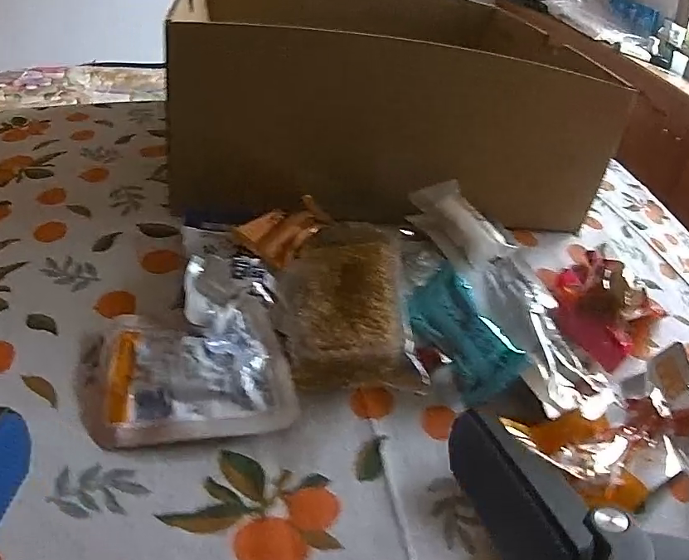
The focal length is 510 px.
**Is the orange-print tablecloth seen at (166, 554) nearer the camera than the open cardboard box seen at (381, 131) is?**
yes

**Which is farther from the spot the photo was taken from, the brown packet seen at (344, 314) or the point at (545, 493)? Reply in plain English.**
The brown packet seen at (344, 314) is more distant.

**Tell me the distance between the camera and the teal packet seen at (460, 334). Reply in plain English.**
It's about 0.232 meters away.

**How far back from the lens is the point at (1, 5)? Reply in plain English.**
About 1.464 meters from the camera.

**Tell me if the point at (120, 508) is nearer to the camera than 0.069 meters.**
no

